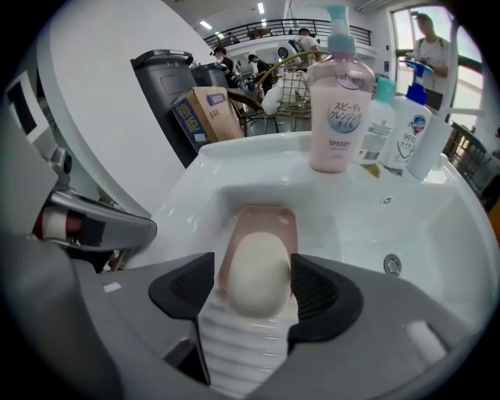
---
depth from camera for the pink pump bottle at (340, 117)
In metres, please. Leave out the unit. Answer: 0.091
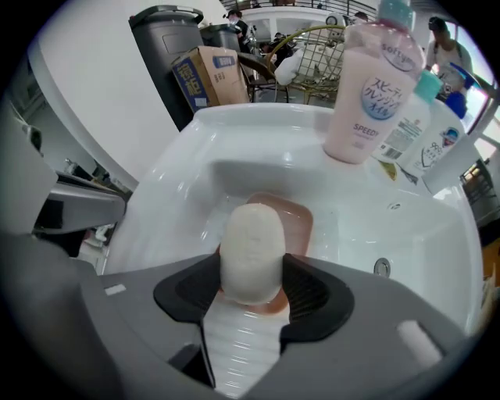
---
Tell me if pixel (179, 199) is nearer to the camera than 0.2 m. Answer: Yes
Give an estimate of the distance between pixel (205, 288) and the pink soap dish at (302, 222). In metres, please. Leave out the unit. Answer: 0.123
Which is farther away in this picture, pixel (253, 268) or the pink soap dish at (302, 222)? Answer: pink soap dish at (302, 222)
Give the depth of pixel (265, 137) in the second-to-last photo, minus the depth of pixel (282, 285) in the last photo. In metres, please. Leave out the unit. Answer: 0.118
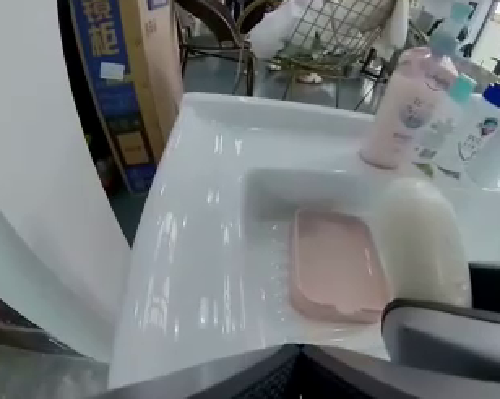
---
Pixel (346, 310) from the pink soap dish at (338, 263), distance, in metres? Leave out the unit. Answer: 0.048
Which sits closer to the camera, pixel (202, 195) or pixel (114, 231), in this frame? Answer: pixel (202, 195)
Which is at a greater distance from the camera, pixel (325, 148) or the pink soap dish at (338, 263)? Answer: pixel (325, 148)
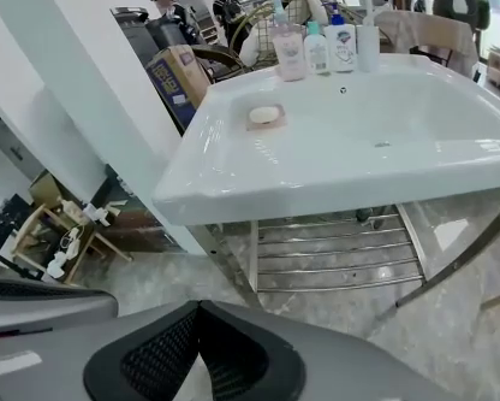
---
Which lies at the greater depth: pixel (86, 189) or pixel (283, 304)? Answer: pixel (86, 189)
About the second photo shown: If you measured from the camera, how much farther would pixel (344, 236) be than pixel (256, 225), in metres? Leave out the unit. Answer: 0.044
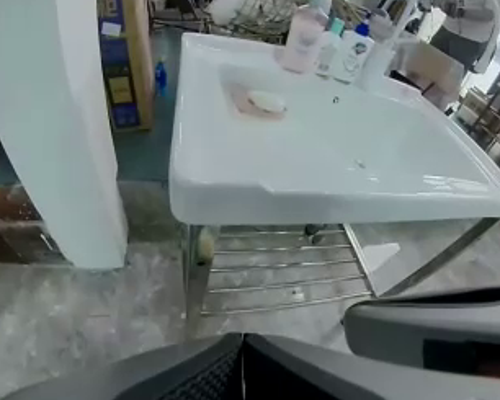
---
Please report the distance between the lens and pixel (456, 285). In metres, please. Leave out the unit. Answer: 1.308
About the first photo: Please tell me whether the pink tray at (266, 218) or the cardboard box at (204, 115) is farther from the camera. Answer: cardboard box
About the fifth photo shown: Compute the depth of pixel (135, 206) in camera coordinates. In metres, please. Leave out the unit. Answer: 0.958
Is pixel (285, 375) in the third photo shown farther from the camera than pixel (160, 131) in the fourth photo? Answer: No
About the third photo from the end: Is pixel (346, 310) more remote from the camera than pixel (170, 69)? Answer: No
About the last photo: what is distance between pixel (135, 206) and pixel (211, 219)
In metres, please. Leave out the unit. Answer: 0.859
